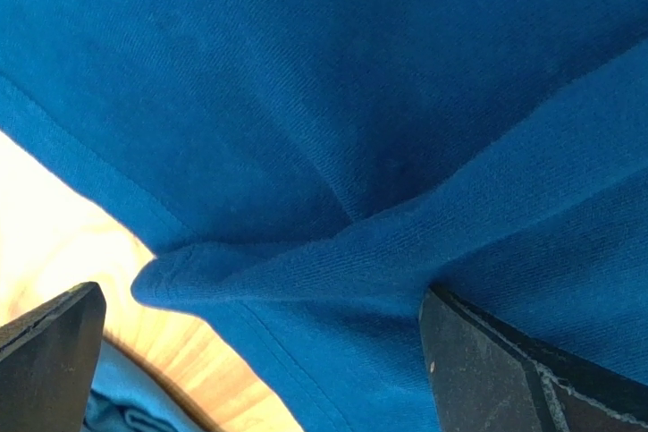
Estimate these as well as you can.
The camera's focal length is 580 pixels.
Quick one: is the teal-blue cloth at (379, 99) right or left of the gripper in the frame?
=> Right
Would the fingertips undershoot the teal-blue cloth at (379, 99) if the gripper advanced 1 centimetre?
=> Yes
